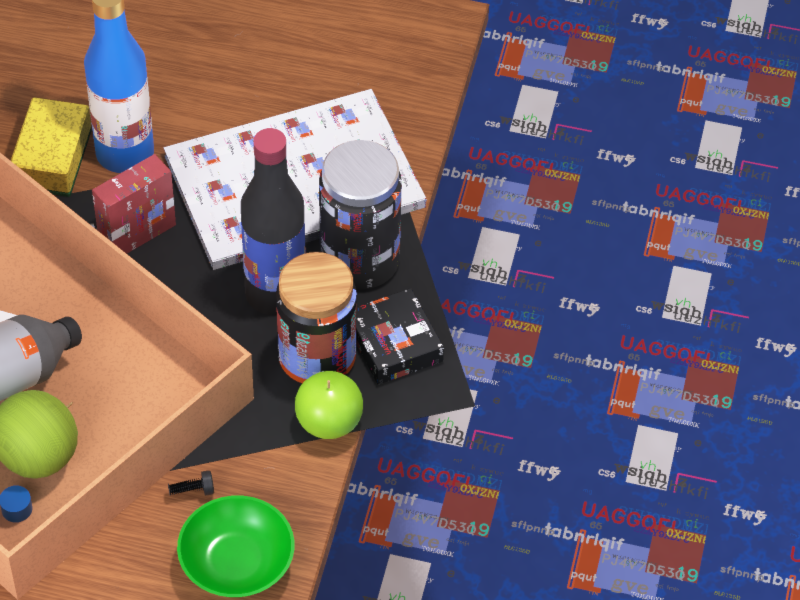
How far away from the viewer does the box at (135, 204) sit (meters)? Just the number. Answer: 2.39
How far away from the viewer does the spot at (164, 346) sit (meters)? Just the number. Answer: 2.37
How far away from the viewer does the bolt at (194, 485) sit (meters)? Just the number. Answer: 2.27
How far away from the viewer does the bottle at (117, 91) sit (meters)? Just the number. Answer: 2.40
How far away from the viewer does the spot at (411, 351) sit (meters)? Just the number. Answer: 2.35
